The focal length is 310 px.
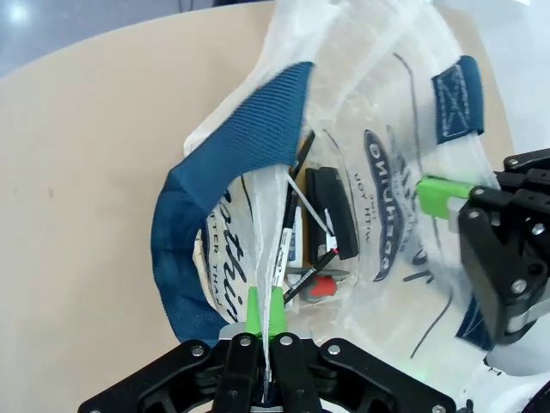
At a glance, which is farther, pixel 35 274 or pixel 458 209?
pixel 35 274

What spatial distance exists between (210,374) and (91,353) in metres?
0.35

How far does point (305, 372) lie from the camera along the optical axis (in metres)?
0.09

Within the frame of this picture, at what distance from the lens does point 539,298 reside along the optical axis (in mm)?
76

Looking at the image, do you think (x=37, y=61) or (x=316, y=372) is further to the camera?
(x=37, y=61)

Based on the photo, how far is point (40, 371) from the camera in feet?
1.01

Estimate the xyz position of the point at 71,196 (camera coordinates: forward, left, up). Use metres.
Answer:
(0.327, 0.262, 0.034)

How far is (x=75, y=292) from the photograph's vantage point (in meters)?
0.33

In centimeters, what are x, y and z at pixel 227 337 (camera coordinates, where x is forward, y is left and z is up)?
(11.1, 2.0, -4.3)

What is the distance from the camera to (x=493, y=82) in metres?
0.54

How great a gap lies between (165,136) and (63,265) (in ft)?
0.70

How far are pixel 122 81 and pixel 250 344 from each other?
0.38 m

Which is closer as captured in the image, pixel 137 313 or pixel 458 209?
pixel 458 209

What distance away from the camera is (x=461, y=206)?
13.2cm

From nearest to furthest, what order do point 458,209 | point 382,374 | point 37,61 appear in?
point 382,374 → point 458,209 → point 37,61

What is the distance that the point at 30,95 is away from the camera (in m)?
0.30

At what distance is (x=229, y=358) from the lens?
0.09 m

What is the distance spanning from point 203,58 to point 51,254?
0.32m

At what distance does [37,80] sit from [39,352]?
1.232 ft

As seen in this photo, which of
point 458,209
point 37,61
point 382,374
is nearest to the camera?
point 382,374

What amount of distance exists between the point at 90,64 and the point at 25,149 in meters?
0.14

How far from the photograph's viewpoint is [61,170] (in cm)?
32.2

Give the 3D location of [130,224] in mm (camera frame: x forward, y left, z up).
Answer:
(351, 186, -2)
